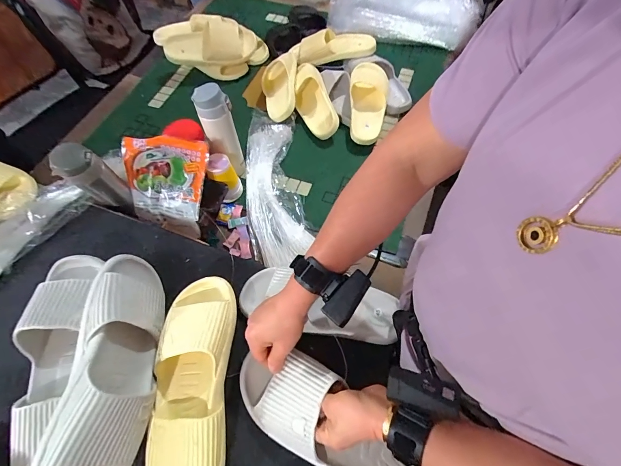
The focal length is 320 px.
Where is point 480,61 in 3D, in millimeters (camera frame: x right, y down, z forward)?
(140, -141, 262)

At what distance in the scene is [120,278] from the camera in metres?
0.458

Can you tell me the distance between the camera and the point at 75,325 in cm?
43.5

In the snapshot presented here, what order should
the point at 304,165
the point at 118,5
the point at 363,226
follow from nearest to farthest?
the point at 363,226, the point at 304,165, the point at 118,5

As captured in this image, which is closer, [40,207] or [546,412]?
[546,412]

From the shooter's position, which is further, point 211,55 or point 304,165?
point 211,55

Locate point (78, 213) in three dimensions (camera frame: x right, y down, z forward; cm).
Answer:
(-44.8, -3.8, 61.3)

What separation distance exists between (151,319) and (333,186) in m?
0.489

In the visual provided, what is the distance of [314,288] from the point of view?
39.4 cm

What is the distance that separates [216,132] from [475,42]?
0.524 metres

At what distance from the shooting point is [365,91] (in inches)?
33.49

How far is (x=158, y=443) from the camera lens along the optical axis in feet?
1.300

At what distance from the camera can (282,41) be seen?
102.4cm

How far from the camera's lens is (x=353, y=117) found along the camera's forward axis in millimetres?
838

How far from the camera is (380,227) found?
0.381m

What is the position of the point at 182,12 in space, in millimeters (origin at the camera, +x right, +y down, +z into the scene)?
(-893, -1534, 2210)

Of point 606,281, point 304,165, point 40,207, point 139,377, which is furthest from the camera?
point 304,165

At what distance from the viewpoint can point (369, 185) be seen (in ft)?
1.175

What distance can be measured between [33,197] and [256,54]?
2.329ft

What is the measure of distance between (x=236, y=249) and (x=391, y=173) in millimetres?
443

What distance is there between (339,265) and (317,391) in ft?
0.529

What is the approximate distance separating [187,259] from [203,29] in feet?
2.397

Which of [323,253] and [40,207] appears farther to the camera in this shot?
[40,207]
